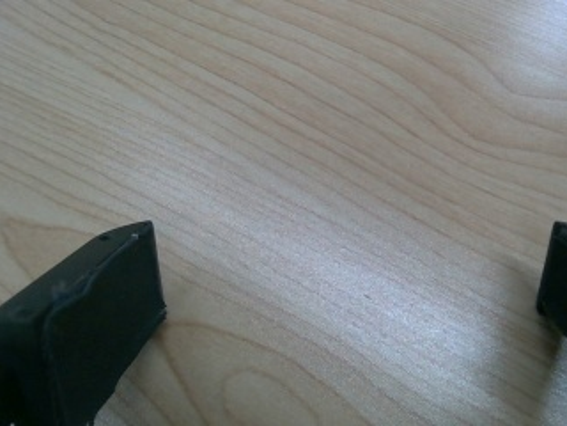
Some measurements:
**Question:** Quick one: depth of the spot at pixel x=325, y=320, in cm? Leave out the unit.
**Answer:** 9.5

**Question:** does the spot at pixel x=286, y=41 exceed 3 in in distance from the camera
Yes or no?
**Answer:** yes

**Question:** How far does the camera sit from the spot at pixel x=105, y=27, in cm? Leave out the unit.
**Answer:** 14.8

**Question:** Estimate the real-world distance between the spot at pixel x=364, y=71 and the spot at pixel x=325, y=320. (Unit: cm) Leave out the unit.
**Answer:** 8.4

